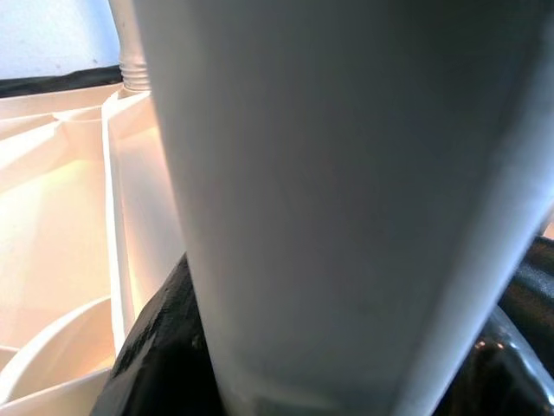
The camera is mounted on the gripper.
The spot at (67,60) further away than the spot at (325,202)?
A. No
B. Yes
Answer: B
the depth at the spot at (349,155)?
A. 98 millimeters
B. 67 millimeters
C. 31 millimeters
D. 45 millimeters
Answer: D
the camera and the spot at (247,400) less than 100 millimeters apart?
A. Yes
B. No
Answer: A
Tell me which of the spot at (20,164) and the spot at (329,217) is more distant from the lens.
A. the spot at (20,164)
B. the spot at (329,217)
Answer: A
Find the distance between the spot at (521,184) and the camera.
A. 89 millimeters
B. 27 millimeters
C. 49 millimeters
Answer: C
